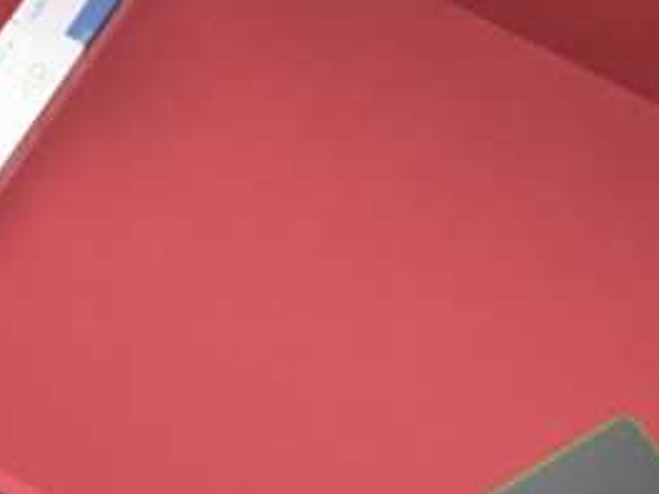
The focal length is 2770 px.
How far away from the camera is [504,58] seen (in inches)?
55.61

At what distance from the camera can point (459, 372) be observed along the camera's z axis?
1339mm

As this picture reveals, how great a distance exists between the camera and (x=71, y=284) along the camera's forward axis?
136.2 centimetres

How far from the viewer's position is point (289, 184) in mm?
1384

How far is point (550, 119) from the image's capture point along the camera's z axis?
4.585 feet

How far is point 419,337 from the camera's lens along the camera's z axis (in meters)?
1.348

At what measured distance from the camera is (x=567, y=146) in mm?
1391
